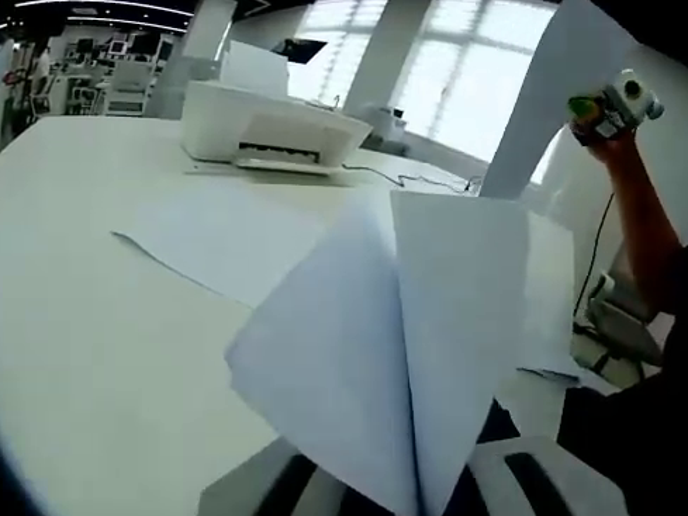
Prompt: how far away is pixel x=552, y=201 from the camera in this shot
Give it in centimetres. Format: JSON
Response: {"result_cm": 191.0}

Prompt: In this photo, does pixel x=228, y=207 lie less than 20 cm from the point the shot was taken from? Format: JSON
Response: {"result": false}

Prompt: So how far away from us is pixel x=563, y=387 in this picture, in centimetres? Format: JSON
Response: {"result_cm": 20.5}

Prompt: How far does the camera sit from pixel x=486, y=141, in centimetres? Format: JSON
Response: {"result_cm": 222.1}

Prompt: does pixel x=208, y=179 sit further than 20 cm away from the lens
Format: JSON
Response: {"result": true}

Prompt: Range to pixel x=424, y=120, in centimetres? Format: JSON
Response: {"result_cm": 258.5}

